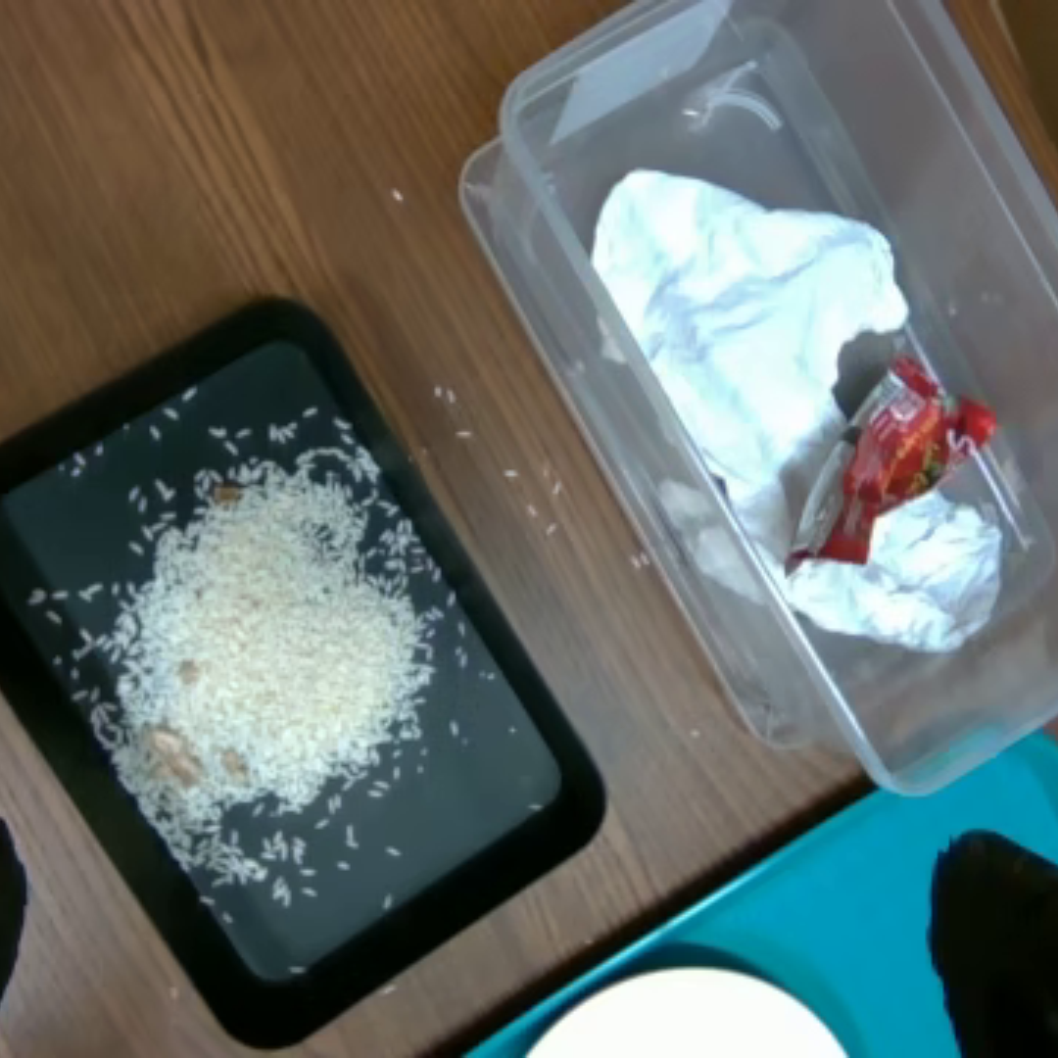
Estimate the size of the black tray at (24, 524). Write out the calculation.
Actual span ≈ 29.0 cm
Edge pixels: (89, 394), (442, 943)
Span in the image = √((442 − 89)² + (943 − 394)²) = 653 px
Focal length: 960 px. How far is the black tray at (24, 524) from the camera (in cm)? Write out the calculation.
Distance = focal length × actual span ÷ span in the image = 960 × 29.0 ÷ 653 = 42.6 cm
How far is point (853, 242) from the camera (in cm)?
44.7
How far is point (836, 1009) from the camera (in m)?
0.468
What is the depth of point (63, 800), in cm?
40.9
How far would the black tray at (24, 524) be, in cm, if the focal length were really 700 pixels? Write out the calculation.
Distance = focal length × actual span ÷ span in the image = 700 × 29.0 ÷ 653 = 31.1 cm
